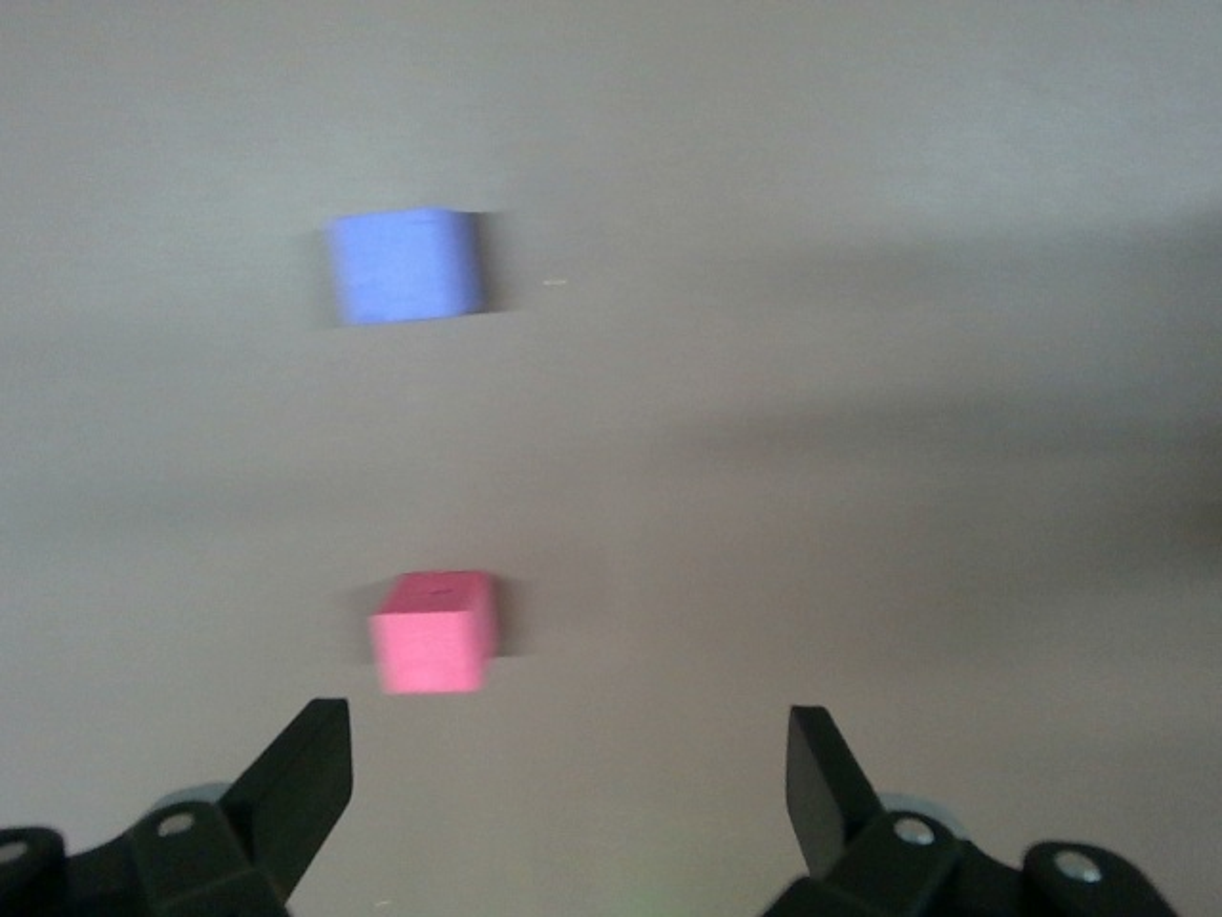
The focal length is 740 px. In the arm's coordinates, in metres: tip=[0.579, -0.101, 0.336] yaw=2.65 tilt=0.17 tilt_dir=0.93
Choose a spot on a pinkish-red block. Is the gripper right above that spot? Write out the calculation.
Pinkish-red block: at (434, 625)
Where the gripper would land: (614, 429)
Error right in the image: about -0.116 m
Error up in the image: about -0.116 m
Image right, in the arm's axes = (cos(yaw), sin(yaw)) = (cos(2.65), sin(2.65)) = (-0.882, 0.472)
Image up, in the arm's axes = (-sin(yaw), cos(yaw)) = (-0.472, -0.882)
Move = error right * image right + error up * image up = -0.116 * (-0.882, 0.472) + (-0.116) * (-0.472, -0.882) = (0.157, 0.048) m
New position = tip + move = (0.579, -0.101) + (0.157, 0.048) = (0.736, -0.053) m
Distance to move = sqrt(0.157^2 + 0.048^2) = 0.164 m
Lined up (within 0.02 m)? 0.164 >= 0.02, so no
